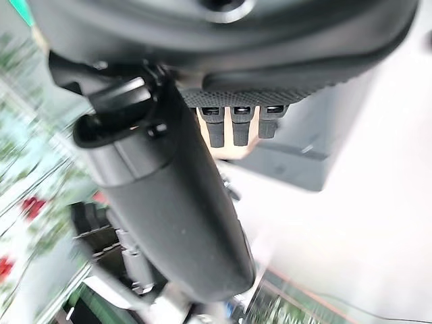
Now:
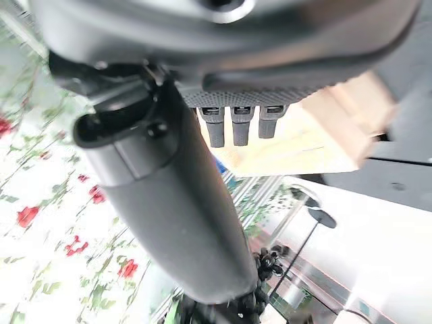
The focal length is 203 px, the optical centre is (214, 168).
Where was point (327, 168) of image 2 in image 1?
[228, 151]
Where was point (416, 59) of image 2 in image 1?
hidden
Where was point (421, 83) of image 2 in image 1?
hidden
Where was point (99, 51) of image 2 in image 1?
on the gripper
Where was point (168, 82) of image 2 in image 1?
on the gripper
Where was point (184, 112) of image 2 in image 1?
on the gripper
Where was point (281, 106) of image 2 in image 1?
on the gripper
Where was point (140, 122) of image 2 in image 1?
on the gripper
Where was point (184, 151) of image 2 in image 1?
on the gripper
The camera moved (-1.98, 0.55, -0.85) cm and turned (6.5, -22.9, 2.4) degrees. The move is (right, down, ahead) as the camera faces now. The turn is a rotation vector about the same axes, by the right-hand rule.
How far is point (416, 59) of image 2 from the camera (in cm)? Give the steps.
In image 1: hidden, so can't triangulate
Estimated depth ≈ 24.3 cm
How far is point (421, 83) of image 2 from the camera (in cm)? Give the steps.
In image 1: hidden, so can't triangulate
Estimated depth ≈ 25.8 cm
